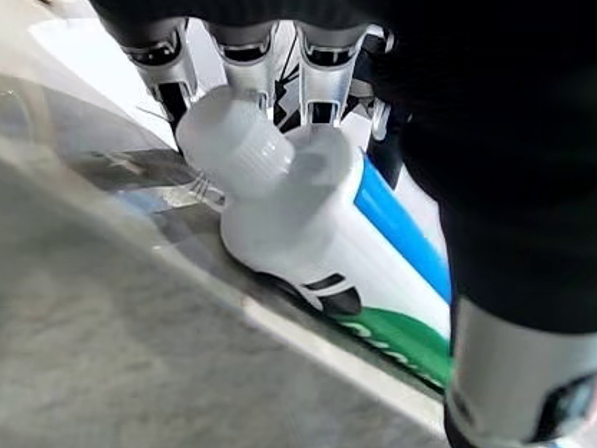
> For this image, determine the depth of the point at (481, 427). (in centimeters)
The camera is 11.4cm from the point at (481, 427).
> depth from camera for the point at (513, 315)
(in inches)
Maybe 3.2in.
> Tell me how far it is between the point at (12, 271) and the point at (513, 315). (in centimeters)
The distance is about 11.8cm.
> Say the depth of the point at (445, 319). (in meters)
Maybe 0.190m.
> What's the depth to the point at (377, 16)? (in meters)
That's 0.062m.
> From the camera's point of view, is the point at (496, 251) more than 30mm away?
Yes
